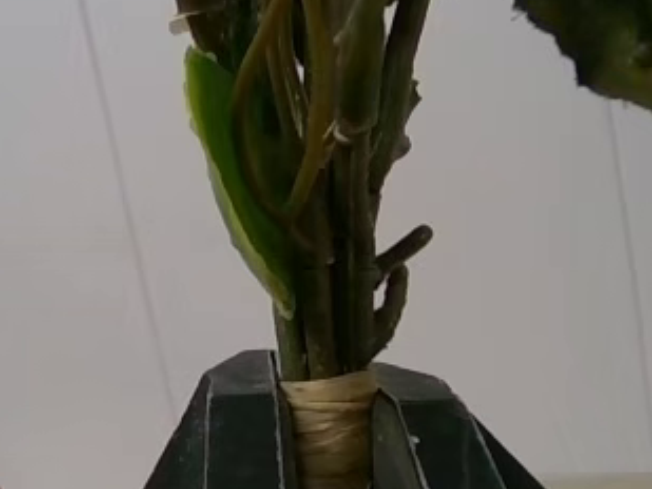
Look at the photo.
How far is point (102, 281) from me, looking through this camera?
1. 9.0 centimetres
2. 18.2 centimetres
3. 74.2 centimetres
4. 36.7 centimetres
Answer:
3
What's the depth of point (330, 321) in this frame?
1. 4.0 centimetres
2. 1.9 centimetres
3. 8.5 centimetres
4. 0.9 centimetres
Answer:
3
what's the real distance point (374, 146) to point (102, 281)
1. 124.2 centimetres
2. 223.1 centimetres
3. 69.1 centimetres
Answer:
3
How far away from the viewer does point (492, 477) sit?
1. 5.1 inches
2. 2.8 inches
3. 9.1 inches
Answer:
2
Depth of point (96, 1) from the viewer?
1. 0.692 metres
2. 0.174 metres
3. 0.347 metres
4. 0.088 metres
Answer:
1
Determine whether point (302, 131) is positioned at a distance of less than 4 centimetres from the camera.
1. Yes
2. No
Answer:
2
